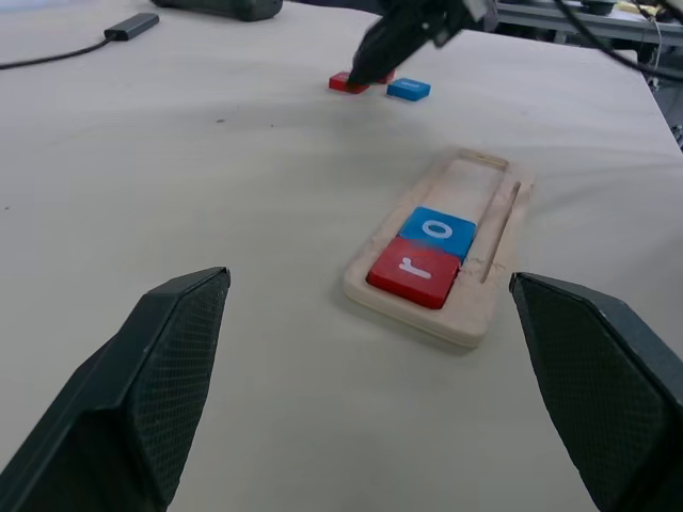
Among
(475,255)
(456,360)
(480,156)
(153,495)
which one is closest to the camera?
(153,495)

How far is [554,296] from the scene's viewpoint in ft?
0.275

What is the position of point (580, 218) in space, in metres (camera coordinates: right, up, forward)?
(0.128, 0.022, 0.227)

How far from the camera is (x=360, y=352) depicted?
14.6 cm

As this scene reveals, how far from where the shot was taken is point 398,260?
0.555ft

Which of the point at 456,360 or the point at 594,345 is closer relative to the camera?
the point at 594,345

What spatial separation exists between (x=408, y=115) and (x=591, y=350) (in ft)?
0.941

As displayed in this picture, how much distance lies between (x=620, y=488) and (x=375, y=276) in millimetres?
106

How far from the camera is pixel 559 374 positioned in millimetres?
81

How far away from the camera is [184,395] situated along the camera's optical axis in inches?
2.86

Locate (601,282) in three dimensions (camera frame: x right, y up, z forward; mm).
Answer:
(114, -10, 185)

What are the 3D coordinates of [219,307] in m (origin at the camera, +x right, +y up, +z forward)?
(-0.027, -0.011, 0.094)

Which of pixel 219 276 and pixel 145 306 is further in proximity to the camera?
pixel 219 276

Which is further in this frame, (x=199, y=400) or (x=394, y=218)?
(x=394, y=218)

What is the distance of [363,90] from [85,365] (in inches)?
13.88

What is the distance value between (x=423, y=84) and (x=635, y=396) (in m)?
0.355

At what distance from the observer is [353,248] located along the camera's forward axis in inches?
7.63

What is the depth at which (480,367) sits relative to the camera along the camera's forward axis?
144mm

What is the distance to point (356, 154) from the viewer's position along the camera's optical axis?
269mm

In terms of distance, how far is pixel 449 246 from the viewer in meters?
0.180

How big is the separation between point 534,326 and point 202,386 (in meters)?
0.071

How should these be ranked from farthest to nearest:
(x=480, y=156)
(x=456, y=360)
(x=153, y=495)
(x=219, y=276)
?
(x=480, y=156)
(x=456, y=360)
(x=219, y=276)
(x=153, y=495)
